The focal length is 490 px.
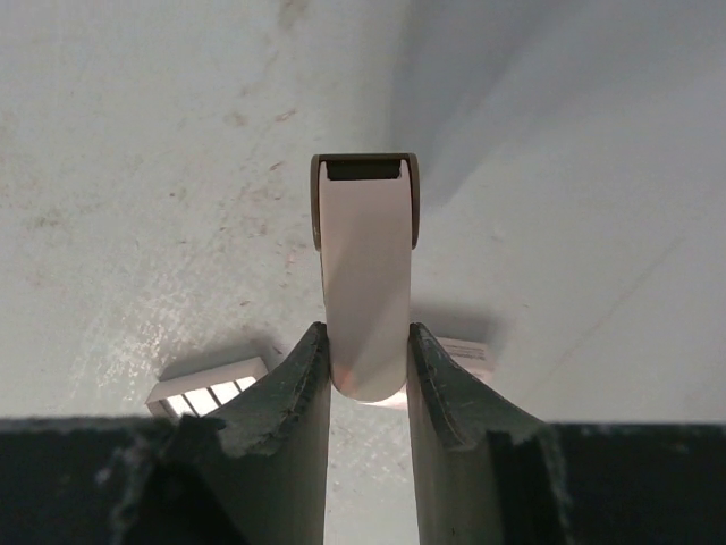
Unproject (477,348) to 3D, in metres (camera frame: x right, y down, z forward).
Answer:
(0.050, 0.033, 0.211)

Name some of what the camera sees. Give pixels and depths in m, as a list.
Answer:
- tray [208, 386]: 0.217 m
- stapler [365, 261]: 0.125 m

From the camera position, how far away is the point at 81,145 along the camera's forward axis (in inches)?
6.96

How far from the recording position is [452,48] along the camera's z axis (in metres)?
0.158

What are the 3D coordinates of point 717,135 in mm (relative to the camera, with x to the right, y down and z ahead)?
(126, -48, 169)

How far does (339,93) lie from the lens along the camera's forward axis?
166 mm

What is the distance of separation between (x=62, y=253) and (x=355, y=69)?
13.8 centimetres

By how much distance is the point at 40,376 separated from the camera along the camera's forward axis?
23.1cm

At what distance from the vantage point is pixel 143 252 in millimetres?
198

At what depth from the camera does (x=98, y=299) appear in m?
0.209

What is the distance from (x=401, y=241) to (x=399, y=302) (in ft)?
0.055

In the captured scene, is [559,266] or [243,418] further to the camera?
[559,266]

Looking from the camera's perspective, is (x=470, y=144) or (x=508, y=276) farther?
(x=508, y=276)

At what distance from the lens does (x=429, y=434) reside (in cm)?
8.4

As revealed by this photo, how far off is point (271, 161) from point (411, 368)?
0.318ft

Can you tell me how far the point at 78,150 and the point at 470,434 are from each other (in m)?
0.175

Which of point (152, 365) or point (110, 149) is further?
point (152, 365)

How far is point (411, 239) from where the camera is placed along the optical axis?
0.123 metres
